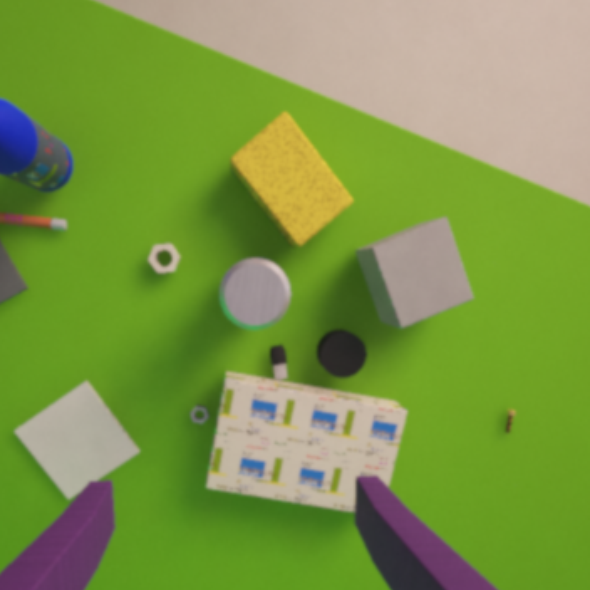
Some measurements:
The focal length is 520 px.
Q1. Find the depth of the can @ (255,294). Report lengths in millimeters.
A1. About 388 millimeters.

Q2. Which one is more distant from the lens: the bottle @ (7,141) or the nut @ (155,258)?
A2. The nut sits farther back.

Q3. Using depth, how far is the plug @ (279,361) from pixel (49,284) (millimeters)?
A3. Straight line: 237 millimeters.

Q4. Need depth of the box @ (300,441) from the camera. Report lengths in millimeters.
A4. That's 494 millimeters.

